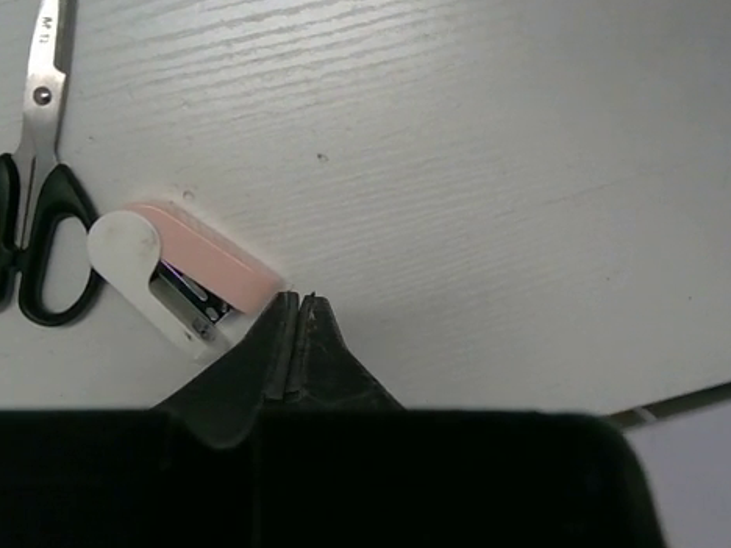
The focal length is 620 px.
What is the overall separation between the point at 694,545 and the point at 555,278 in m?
0.132

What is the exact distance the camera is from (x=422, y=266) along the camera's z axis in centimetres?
24.7

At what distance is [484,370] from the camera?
0.257 m

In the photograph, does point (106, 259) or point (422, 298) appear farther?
point (422, 298)

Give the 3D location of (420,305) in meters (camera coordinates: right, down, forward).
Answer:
(0.022, 0.012, 0.250)

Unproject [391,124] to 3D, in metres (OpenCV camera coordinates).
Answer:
(0.010, -0.058, 0.236)

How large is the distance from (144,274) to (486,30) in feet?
0.515

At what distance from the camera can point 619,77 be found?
9.49 inches

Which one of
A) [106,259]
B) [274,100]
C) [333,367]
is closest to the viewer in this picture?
[333,367]

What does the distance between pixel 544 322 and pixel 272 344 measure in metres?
0.173

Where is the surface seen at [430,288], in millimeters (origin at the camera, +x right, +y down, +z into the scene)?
(26, 5, 249)

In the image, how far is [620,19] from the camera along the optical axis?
23.7 centimetres

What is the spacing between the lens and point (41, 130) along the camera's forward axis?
0.221 metres

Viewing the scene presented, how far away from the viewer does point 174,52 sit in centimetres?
22.4

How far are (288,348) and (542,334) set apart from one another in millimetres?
173

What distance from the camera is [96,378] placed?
0.796 feet

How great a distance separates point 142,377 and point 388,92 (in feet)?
0.489

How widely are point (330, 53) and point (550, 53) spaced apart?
85mm

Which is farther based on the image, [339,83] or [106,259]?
[339,83]

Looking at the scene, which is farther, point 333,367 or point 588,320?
point 588,320

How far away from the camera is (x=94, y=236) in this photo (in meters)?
0.207

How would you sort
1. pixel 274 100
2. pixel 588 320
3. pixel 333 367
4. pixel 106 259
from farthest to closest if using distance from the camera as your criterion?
pixel 588 320 → pixel 274 100 → pixel 106 259 → pixel 333 367

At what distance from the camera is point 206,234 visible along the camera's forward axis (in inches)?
8.70
